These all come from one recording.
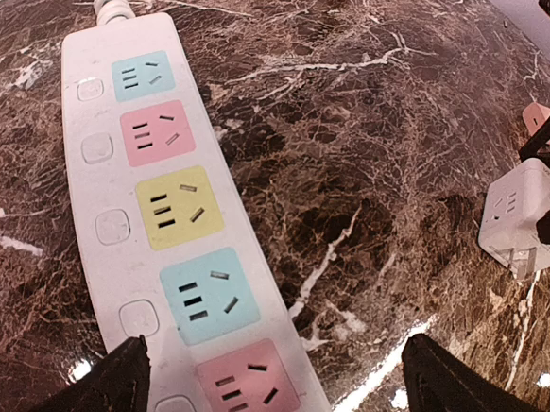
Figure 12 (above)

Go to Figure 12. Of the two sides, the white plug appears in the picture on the right.
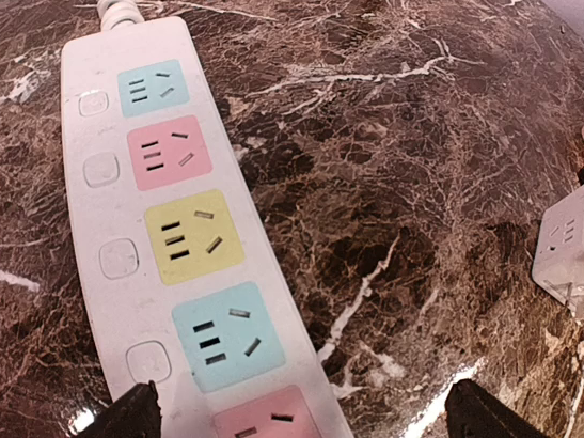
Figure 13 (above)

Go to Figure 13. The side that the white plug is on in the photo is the right.
